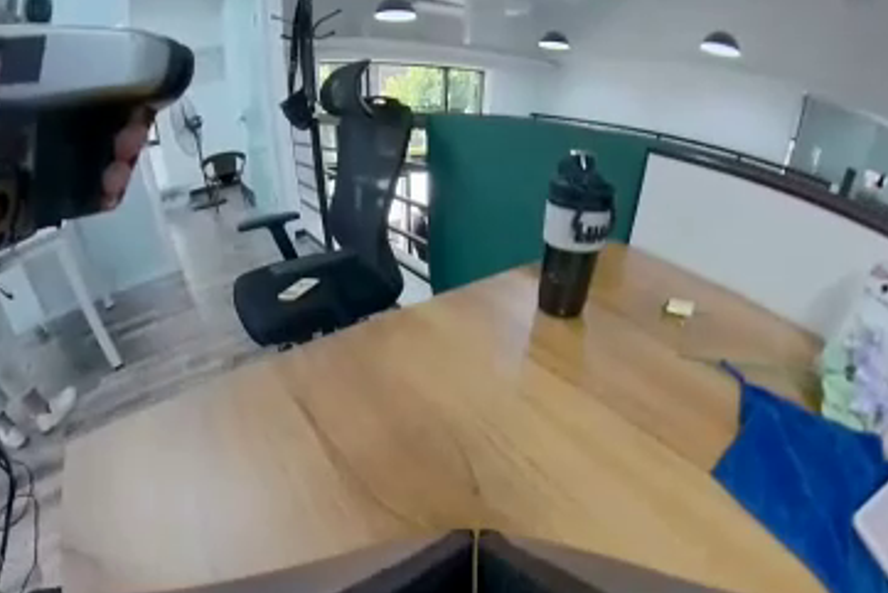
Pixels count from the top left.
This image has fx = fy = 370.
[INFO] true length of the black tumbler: 21.8cm
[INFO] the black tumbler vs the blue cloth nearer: The blue cloth
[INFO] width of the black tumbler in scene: 7.9cm
